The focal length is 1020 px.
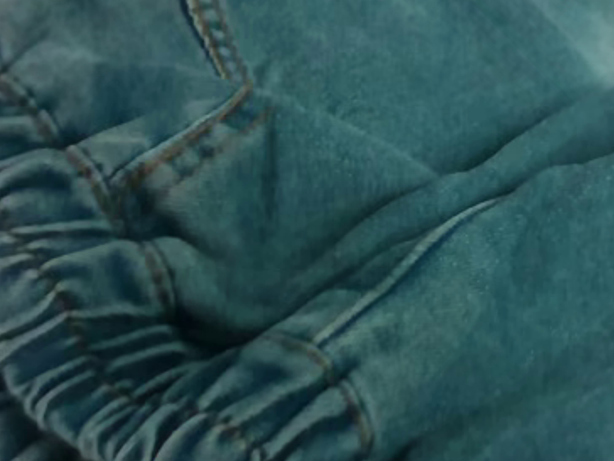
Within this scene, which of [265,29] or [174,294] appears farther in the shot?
[265,29]

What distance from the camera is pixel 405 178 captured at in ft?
0.851

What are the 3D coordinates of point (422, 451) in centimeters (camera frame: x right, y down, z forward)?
(2.5, 4.8, 21.9)

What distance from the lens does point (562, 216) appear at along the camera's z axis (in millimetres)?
267

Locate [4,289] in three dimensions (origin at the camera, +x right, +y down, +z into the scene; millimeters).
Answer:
(-56, 11, 195)

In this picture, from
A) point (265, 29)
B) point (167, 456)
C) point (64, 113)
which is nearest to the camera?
point (167, 456)

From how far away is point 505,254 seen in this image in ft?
0.824

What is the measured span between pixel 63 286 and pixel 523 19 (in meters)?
0.209

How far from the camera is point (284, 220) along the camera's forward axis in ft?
0.768

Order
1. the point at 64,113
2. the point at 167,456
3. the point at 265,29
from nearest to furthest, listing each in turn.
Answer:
the point at 167,456, the point at 64,113, the point at 265,29

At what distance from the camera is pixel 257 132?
24.0 centimetres

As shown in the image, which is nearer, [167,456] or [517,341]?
[167,456]

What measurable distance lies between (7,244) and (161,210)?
33 mm

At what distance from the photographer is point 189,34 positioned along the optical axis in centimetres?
26.7

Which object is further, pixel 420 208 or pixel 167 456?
pixel 420 208

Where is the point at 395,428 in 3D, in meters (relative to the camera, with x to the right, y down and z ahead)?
(0.019, 0.042, 0.214)

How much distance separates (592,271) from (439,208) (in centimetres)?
4.6

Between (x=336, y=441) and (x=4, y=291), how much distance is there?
0.069 meters

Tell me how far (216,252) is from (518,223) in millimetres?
82

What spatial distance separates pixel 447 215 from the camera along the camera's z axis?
0.255 meters

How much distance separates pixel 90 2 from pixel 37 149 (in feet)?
0.182

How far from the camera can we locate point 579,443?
24.2 cm

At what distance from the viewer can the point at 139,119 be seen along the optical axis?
0.229 m
